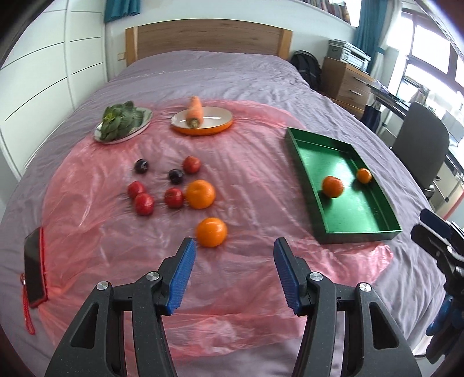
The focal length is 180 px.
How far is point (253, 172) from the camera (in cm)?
31.6
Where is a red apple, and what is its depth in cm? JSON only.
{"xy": [192, 164], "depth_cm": 30.7}
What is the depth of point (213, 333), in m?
0.15
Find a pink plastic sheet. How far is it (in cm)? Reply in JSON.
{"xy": [234, 305], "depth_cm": 17.9}
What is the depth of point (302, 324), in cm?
14.9
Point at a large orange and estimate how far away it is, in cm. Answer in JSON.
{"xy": [200, 194], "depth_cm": 26.3}
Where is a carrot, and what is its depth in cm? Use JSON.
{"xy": [194, 119], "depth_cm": 40.0}
